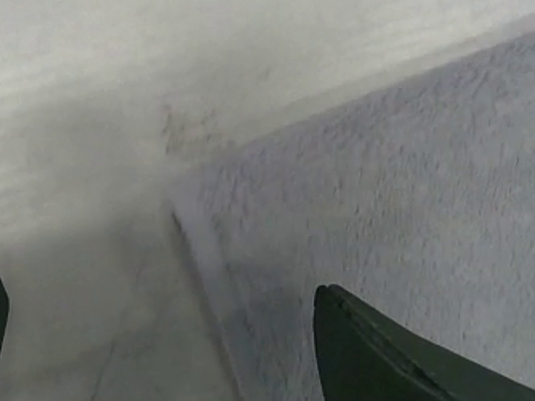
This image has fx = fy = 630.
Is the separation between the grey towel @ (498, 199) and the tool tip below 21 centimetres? yep
